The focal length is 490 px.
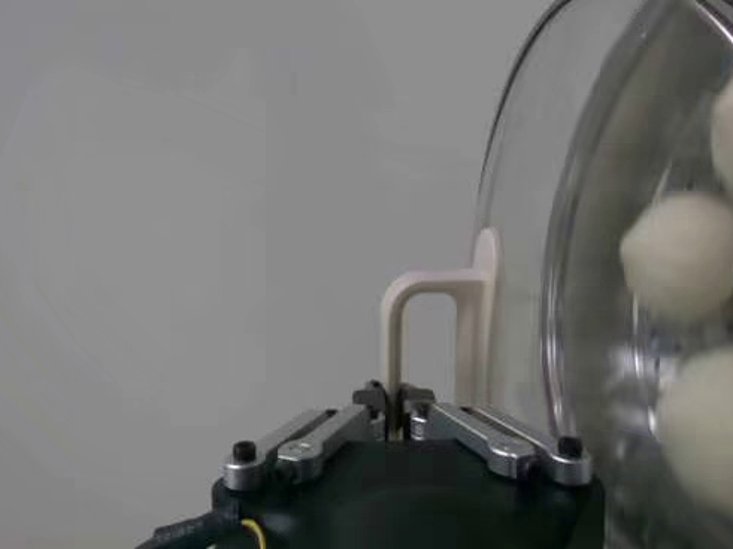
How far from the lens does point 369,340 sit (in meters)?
0.531

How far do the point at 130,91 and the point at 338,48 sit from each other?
8.67 inches

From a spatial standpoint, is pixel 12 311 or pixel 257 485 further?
pixel 12 311

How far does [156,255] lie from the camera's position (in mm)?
522

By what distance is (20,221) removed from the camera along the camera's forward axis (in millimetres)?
517

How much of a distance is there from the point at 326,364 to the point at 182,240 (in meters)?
0.202

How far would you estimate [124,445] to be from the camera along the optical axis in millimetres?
538

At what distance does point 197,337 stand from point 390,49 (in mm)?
365

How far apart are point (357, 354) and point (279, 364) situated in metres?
0.085

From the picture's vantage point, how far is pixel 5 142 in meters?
0.511

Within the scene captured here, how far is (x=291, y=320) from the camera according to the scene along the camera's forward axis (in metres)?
0.528

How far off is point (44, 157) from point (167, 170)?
132mm

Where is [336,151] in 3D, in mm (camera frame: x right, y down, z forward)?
(-31, -128, 514)

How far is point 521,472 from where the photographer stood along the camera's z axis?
0.153 m

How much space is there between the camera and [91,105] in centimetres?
50.8

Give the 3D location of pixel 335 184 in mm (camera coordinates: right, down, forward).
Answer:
(-33, -95, 516)

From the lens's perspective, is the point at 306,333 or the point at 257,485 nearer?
the point at 257,485

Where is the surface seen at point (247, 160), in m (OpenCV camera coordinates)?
(-0.125, -0.119, 0.514)

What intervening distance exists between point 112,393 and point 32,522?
180mm

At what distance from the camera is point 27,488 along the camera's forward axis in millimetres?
540

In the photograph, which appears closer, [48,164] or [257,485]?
[257,485]
